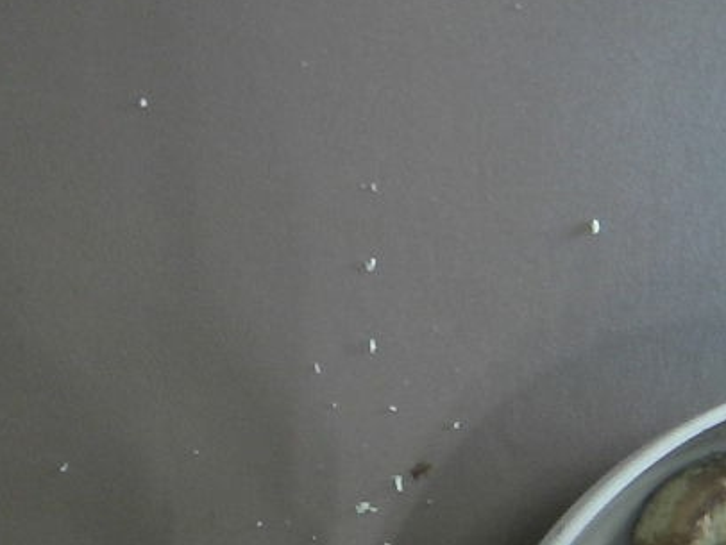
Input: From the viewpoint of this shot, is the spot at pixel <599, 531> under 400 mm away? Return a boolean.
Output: True
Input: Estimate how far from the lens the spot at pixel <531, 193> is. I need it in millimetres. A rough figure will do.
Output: 208 mm.
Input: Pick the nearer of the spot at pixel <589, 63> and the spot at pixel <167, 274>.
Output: The spot at pixel <167, 274>.
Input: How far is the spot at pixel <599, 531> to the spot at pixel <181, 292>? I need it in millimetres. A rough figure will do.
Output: 114 mm.
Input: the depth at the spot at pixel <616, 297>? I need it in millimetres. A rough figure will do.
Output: 214 mm.
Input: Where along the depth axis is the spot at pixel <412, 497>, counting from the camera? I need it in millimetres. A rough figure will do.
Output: 196 mm.
